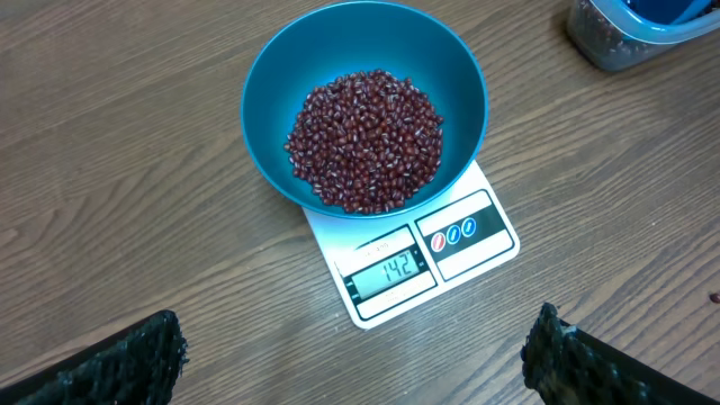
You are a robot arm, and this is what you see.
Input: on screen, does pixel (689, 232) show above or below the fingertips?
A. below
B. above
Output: B.
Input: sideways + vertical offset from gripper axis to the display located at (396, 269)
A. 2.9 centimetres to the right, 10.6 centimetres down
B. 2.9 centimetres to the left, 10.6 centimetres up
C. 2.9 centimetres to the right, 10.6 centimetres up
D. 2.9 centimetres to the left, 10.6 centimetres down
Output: A.
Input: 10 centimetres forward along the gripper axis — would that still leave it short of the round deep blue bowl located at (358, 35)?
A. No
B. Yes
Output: B.
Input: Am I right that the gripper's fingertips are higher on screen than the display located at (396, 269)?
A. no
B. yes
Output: A.
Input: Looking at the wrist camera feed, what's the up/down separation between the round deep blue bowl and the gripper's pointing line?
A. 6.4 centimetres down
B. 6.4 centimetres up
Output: B.
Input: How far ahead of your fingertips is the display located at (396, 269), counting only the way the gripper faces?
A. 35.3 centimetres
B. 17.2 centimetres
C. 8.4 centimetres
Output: B.
